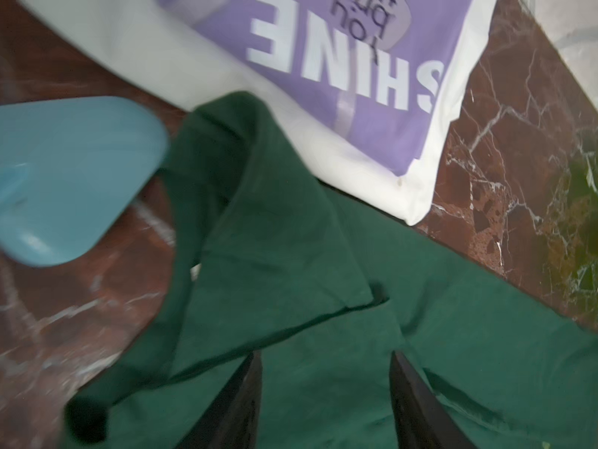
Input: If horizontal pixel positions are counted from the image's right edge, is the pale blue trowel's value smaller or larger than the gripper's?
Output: larger
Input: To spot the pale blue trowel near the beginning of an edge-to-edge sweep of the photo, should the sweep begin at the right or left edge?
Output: left
